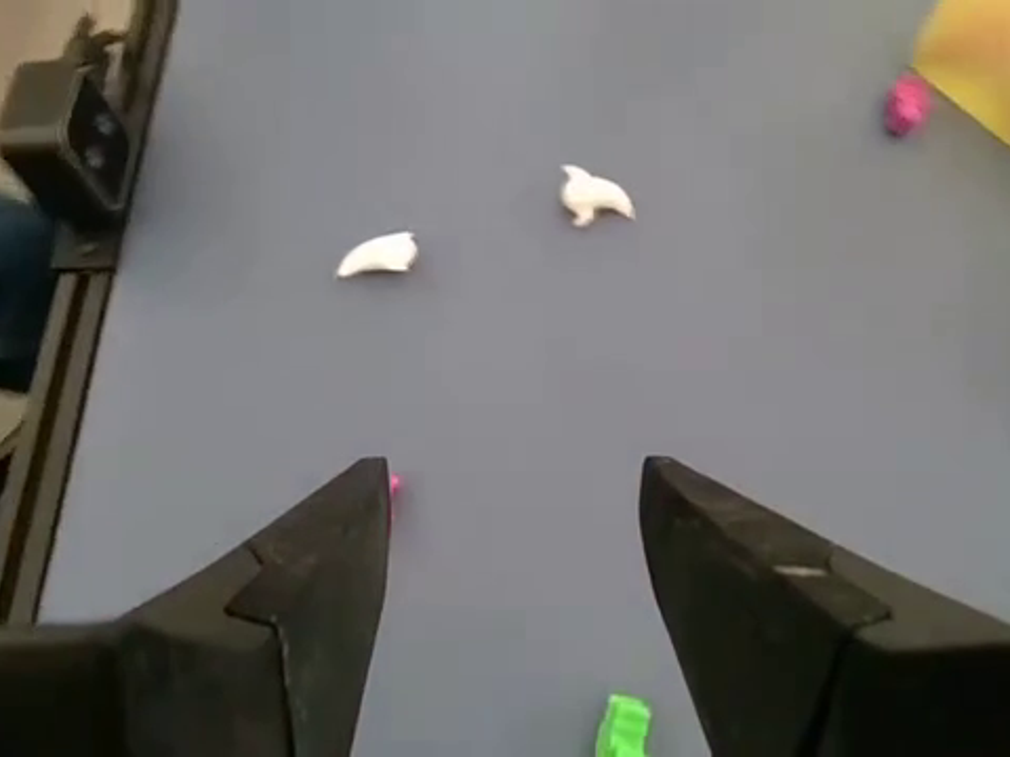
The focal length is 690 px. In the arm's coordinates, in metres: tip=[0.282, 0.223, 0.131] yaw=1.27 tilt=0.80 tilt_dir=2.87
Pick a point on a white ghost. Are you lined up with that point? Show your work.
White ghost: at (592, 196)
Where the gripper would land if lowered vertically: (498, 606)
Offset right in the picture: about 0.044 m
Offset up in the picture: about 0.166 m
Picture right, in the arm's axes = (cos(yaw), sin(yaw)) = (cos(1.27), sin(1.27)) = (0.296, 0.955)
Picture up, in the arm's axes = (-sin(yaw), cos(yaw)) = (-0.955, 0.296)
Move = offset right * picture right + offset up * picture up = 0.044 * (0.296, 0.955) + 0.166 * (-0.955, 0.296) = (-0.146, 0.091) m
New position = tip + move = (0.282, 0.223) + (-0.146, 0.091) = (0.136, 0.314) m
Length of the move = sqrt((-0.146)^2 + 0.091^2) = 0.172 m
Lined up (within 0.02 m)? 0.172 >= 0.02, so no
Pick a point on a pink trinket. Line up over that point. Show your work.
Pink trinket: at (910, 95)
Where the gripper would land if lowered vertically: (498, 606)
Offset right in the picture: about 0.201 m
Offset up in the picture: about 0.232 m
Picture right, in the arm's axes = (cos(yaw), sin(yaw)) = (cos(1.27), sin(1.27)) = (0.296, 0.955)
Picture up, in the arm's axes = (-sin(yaw), cos(yaw)) = (-0.955, 0.296)
Move = offset right * picture right + offset up * picture up = 0.201 * (0.296, 0.955) + 0.232 * (-0.955, 0.296) = (-0.162, 0.261) m
New position = tip + move = (0.282, 0.223) + (-0.162, 0.261) = (0.120, 0.484) m
Length of the move = sqrt((-0.162)^2 + 0.261^2) = 0.307 m
Lined up already (within 0.02 m)? 0.307 >= 0.02, so no
